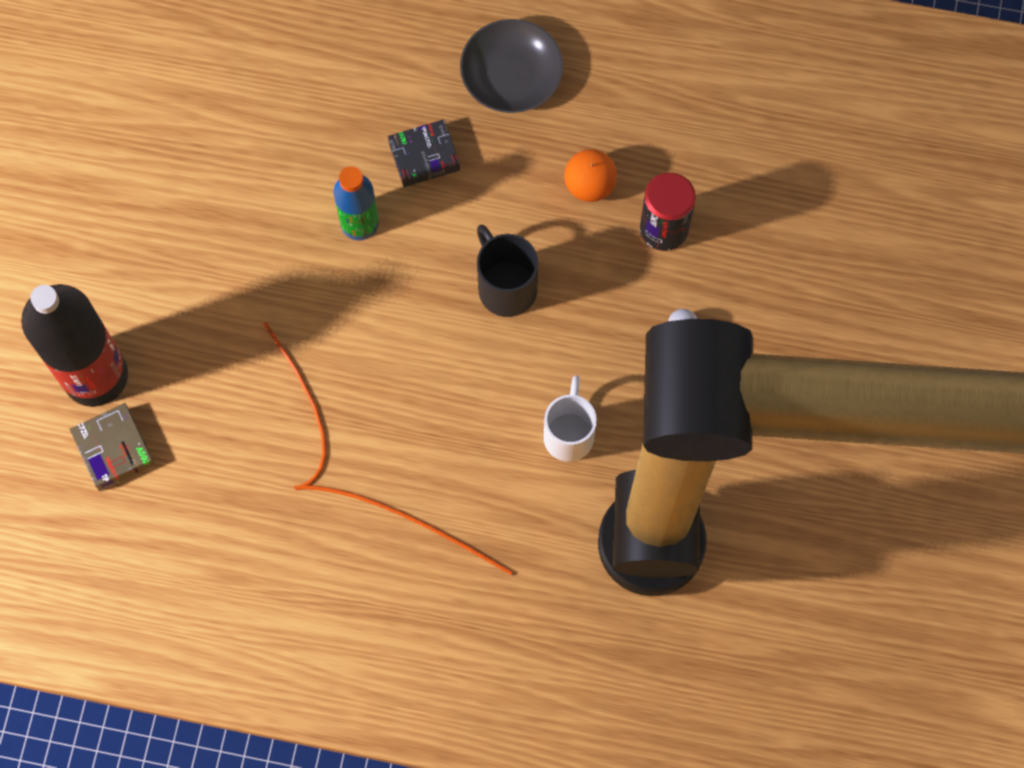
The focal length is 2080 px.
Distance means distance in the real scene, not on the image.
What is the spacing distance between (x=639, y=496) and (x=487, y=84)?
0.759 metres

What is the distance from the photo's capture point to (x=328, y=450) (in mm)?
2707

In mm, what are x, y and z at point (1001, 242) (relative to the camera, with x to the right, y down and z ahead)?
(657, -190, 2789)

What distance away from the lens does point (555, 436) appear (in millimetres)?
2708

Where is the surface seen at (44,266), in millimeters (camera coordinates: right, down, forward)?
(-626, -157, 2782)

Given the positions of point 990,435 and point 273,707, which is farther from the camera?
point 273,707

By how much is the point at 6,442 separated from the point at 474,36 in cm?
83.3

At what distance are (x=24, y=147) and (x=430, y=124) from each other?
1.822 feet

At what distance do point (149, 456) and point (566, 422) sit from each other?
54.1cm

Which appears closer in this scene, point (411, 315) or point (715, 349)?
point (715, 349)

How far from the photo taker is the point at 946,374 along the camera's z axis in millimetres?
2010

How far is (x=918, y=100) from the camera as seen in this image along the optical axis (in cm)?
284.9

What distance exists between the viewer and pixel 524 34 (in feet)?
9.394

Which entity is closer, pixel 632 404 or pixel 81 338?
pixel 81 338

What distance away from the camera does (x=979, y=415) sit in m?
1.997

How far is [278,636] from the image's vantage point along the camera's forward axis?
8.650ft

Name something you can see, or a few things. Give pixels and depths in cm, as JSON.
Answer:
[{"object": "bottle", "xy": [74, 344], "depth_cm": 250.2}, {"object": "bowl", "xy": [511, 65], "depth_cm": 286.2}]

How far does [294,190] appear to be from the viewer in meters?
2.813
